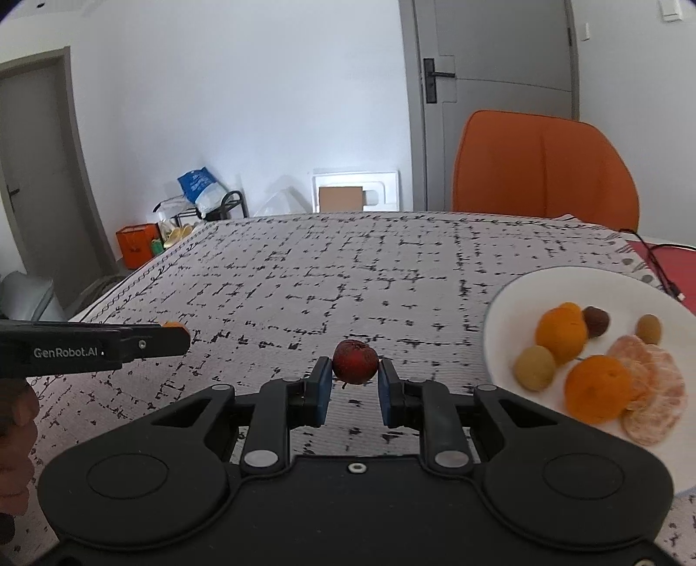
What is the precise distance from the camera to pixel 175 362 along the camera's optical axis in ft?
0.783

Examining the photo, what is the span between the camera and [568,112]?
3.994 ft

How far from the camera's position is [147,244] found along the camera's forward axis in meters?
2.015

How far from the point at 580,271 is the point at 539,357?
113mm

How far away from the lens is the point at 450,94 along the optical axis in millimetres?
1340

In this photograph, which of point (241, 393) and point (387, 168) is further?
point (387, 168)

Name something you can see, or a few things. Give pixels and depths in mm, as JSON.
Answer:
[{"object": "grey door", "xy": [495, 52], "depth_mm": 1163}, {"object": "dark red round fruit", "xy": [356, 361], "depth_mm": 129}]

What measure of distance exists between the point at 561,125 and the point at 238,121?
168.3 centimetres

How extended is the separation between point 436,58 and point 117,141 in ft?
7.566

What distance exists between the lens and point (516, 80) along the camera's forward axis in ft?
3.982

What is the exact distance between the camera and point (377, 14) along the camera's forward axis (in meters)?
1.183

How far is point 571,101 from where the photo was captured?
3.873 ft

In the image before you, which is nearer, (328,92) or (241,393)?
(241,393)

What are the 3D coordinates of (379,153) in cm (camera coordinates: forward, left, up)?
(159.8, -11.3, 70.0)

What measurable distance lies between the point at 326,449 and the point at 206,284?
0.252 m

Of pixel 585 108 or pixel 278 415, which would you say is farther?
pixel 585 108

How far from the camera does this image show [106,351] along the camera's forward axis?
0.119 m

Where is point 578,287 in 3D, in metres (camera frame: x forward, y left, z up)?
(0.225, -0.183, 0.000)
